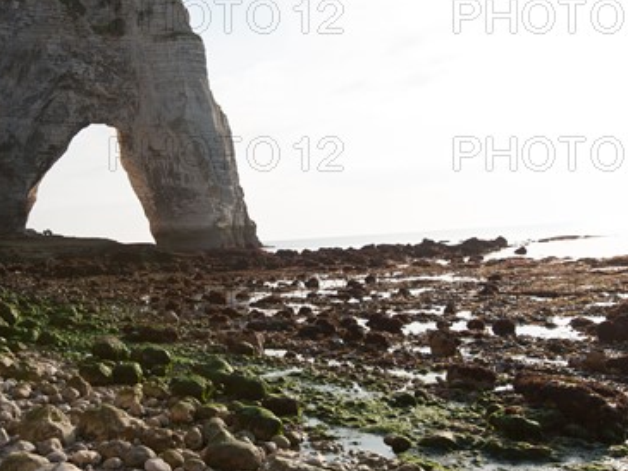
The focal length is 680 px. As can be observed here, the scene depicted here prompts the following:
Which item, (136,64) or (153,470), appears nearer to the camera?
(153,470)

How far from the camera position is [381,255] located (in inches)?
2323

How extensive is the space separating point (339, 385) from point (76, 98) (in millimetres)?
45726

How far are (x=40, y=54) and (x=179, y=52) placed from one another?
11346 mm

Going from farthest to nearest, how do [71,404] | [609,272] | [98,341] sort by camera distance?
[609,272] → [98,341] → [71,404]

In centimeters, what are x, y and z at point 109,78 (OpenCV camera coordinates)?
(-1671, -1284, 5439)

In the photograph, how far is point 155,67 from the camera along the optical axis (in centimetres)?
5617

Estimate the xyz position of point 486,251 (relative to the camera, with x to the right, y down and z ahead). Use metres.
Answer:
(17.14, 1.58, 69.66)

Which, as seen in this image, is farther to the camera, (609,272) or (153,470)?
(609,272)

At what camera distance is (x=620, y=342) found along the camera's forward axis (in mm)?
18331

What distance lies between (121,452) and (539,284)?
28874mm

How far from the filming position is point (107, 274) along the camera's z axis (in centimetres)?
3737

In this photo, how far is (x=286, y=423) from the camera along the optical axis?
1052 cm

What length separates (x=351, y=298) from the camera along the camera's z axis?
29.7 m

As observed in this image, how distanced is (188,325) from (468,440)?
39.0 ft

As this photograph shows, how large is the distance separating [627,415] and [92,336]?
499 inches

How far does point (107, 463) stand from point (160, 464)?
2.12 feet

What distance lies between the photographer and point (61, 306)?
22.7 m

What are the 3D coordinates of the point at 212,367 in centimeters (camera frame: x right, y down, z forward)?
(-191, 245, 1283)

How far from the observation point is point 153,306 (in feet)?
81.2

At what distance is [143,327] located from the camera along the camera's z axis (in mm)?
18086

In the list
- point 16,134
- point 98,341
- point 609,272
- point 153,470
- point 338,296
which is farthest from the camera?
point 16,134

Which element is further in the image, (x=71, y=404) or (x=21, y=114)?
(x=21, y=114)
